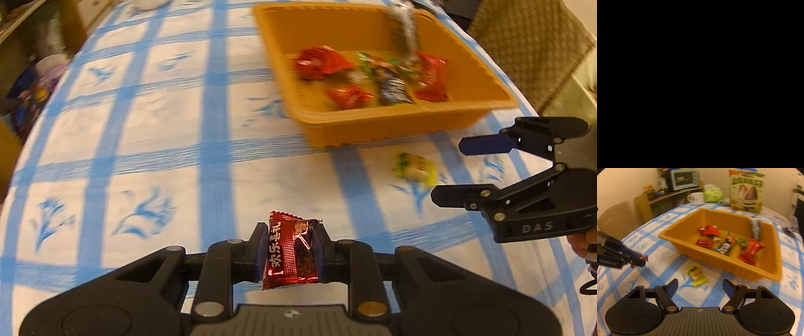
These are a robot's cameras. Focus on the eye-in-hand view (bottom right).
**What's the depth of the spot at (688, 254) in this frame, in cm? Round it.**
24 centimetres

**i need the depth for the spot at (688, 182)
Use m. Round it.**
1.05 metres

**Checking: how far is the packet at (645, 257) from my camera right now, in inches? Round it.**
8 inches

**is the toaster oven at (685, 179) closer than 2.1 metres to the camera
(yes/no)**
yes

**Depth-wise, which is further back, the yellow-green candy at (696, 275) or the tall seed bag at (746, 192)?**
the tall seed bag

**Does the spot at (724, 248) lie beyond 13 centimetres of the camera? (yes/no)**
yes

